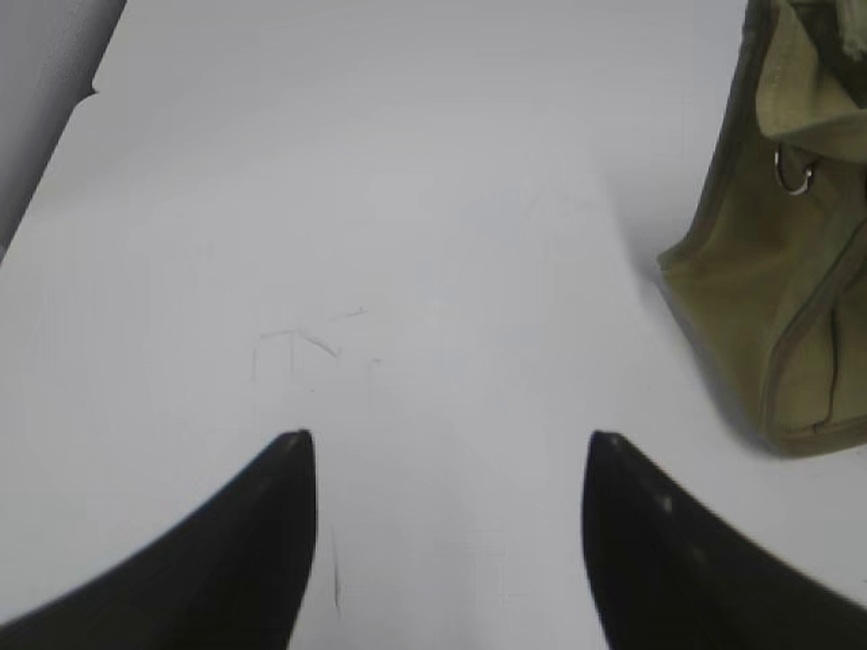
What lateral correction lines the TCP up with the bag at pixel (766,274)? (Unit: centimetres) Round it. Format: JSON Positive means right.
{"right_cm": 19}

What distance is the bag at pixel (766,274) from the camera at? (Unit: centimetres) Round it. Format: JSON
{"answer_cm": 39}

